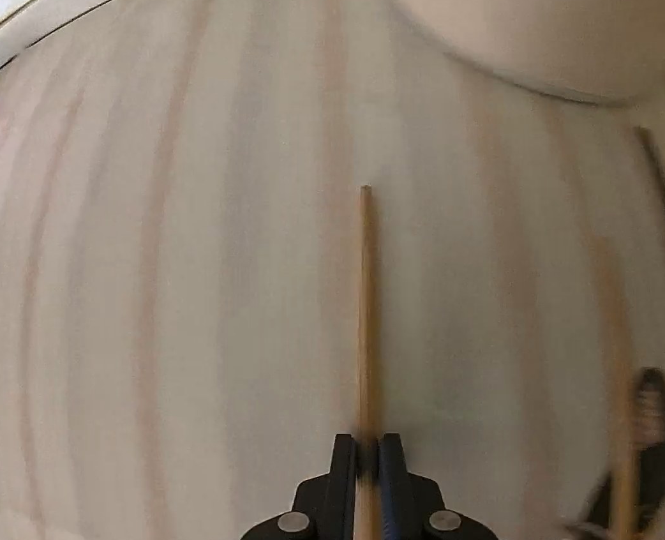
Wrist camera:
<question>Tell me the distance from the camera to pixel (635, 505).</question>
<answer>Roughly 8.7 cm</answer>
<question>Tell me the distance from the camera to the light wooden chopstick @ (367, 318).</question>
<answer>Roughly 12.1 cm</answer>
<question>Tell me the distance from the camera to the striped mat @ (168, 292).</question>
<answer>Roughly 13.3 cm</answer>
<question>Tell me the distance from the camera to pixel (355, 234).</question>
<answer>Roughly 13.1 cm</answer>
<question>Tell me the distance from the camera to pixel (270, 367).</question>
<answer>Roughly 12.0 cm</answer>
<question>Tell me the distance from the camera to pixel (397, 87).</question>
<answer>Roughly 15.1 cm</answer>
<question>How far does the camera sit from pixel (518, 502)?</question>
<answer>Roughly 9.7 cm</answer>
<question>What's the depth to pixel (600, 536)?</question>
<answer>Roughly 8.6 cm</answer>
